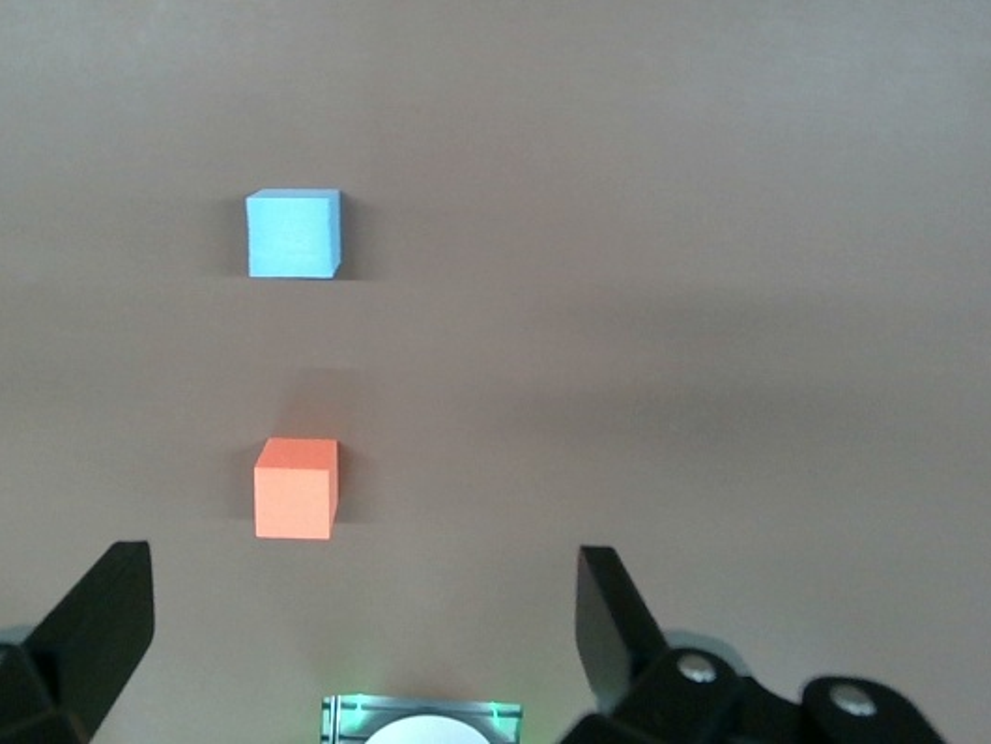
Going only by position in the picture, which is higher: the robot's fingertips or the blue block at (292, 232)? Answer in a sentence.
The blue block at (292, 232) is higher in the picture.

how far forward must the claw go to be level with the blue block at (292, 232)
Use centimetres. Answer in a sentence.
The along-axis distance from the fingertips to the blue block at (292, 232) works out to 37 cm.

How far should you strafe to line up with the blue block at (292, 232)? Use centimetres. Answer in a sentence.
To be in line with the blue block at (292, 232), the fingertips should slide 8 cm left.

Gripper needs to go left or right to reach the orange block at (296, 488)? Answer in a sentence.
In the photo, the orange block at (296, 488) is found to the left of the gripper.

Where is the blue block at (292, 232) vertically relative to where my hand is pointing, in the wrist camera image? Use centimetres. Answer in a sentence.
To bring the jaws onto the blue block at (292, 232) vertically in the wrist view, the gripper should travel 6 cm up.

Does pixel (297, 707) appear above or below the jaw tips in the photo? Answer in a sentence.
In the photo, pixel (297, 707) is below the jaw tips.

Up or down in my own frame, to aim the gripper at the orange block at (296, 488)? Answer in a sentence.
In the end effector's frame, the vertical direction toward the orange block at (296, 488) is down.

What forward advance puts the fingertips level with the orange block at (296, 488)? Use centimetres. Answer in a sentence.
For the fingertips to be even with the orange block at (296, 488), the arm must advance 40 cm.

